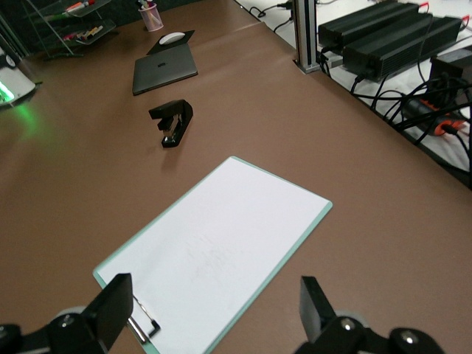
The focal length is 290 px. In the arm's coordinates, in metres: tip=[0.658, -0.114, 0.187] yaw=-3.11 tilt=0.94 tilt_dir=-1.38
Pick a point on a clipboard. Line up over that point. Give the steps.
Clipboard: at (202, 261)
Spot straight below the gripper: below the picture
Gap right in the picture ≈ -0.080 m
Gap up in the picture ≈ 0.132 m
Picture right, in the arm's axes = (cos(yaw), sin(yaw)) = (cos(-3.11), sin(-3.11)) = (-1.000, -0.032)
Picture up, in the arm's axes = (-sin(yaw), cos(yaw)) = (0.032, -1.000)
Move = gap right × picture right + gap up × picture up = -0.080 × (-1.000, -0.032) + 0.132 × (0.032, -1.000) = (0.084, -0.129) m
Goal = tip + move = (0.658, -0.114) + (0.084, -0.129) = (0.742, -0.243) m
Length of the move = √(0.084² + (-0.129)²) = 0.154 m
Lined up to begin with (within 0.02 m)? 0.154 ≥ 0.02, so no
